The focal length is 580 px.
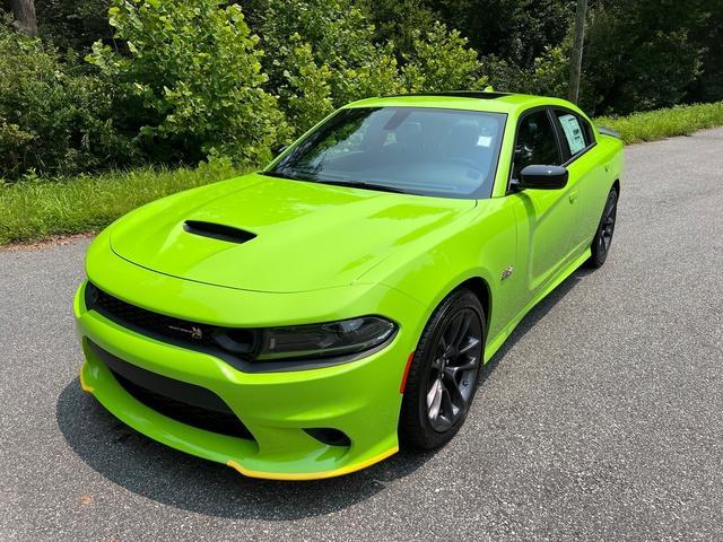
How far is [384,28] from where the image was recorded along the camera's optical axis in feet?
84.3

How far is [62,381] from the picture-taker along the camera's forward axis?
3.10 meters

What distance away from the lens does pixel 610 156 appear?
4.83 metres

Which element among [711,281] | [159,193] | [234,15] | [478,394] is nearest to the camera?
[478,394]

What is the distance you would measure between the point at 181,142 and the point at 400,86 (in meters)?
5.15

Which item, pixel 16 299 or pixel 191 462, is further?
pixel 16 299

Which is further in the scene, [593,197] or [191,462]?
[593,197]

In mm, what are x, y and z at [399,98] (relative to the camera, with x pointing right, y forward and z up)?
(266, 4051, 1213)

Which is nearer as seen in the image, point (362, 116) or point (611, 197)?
point (362, 116)

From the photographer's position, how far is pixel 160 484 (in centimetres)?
234

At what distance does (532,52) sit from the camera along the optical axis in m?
31.8

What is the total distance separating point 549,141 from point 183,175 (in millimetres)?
4816

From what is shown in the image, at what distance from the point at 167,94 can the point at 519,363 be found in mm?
6313

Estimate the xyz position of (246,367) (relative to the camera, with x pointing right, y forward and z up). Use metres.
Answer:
(-0.41, 2.08, -0.35)

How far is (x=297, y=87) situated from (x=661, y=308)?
27.1 ft

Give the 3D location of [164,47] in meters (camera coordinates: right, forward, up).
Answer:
(-2.72, 7.93, 3.08)

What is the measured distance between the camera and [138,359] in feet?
7.25

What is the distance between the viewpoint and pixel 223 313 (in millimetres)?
2084

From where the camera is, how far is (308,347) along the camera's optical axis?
6.86 ft

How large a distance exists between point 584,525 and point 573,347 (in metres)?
1.59

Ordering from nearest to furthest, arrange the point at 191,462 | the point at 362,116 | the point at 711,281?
1. the point at 191,462
2. the point at 362,116
3. the point at 711,281

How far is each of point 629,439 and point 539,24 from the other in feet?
115

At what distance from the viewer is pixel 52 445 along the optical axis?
2582mm
